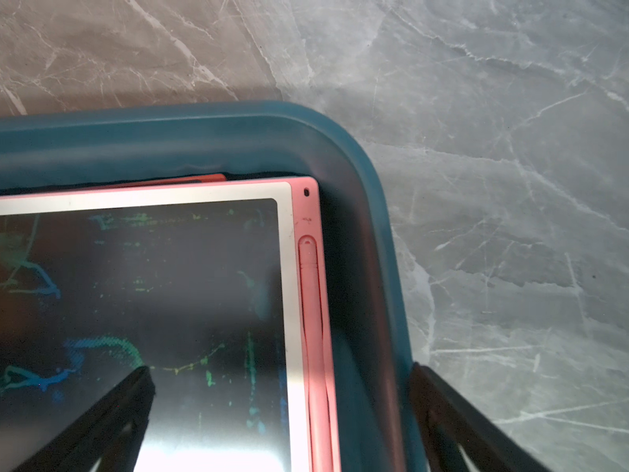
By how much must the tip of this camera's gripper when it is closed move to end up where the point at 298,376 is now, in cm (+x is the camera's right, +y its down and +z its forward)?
(0.4, 1.1, 2.7)

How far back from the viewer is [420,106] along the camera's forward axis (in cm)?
20.8

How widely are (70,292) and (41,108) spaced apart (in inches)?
6.11

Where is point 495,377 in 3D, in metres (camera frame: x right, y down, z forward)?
(0.111, 0.082, 0.183)

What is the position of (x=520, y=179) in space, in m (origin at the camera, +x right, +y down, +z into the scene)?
(0.143, -0.037, 0.206)

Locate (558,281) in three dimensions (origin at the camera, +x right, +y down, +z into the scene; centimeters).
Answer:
(15.8, 2.8, 19.7)

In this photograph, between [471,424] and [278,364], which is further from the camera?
[278,364]

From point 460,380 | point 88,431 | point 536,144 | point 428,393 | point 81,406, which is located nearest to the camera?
point 88,431

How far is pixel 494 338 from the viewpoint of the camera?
187mm

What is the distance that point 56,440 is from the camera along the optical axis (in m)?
0.057

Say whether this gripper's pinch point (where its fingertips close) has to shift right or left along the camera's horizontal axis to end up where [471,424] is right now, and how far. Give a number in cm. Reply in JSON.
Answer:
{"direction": "right", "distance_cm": 5.1}

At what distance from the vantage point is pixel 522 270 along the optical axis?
0.642 ft

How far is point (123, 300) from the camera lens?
4.81 inches

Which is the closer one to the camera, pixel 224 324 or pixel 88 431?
pixel 88 431

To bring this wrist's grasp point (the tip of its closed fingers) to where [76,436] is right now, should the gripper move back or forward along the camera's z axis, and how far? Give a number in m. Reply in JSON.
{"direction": "back", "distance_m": 0.037}

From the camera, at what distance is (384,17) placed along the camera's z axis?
0.218 metres

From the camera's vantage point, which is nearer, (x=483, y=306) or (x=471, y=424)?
(x=471, y=424)

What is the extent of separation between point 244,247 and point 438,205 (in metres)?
0.141

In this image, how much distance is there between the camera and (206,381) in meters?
0.120

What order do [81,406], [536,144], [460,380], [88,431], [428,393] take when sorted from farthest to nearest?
[536,144] → [460,380] → [81,406] → [428,393] → [88,431]

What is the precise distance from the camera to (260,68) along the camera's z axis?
0.199m

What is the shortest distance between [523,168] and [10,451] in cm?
34.1

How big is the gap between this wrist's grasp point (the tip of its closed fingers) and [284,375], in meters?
0.029

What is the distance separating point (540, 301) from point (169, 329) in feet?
0.747

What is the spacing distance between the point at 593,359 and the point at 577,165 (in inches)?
4.75

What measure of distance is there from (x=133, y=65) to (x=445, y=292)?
0.277m

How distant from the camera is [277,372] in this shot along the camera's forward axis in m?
0.122
